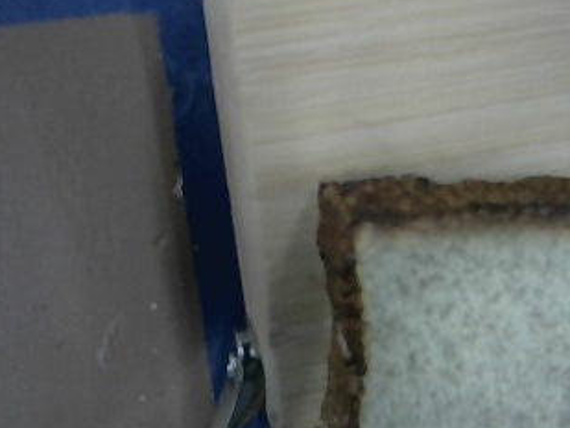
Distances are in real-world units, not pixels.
* **point 436,329 to point 537,59 straight line:** 50mm
* **point 205,299 z distance from camera:** 162mm
* **point 537,59 z-depth:** 146mm
* **range to point 436,329:** 142mm
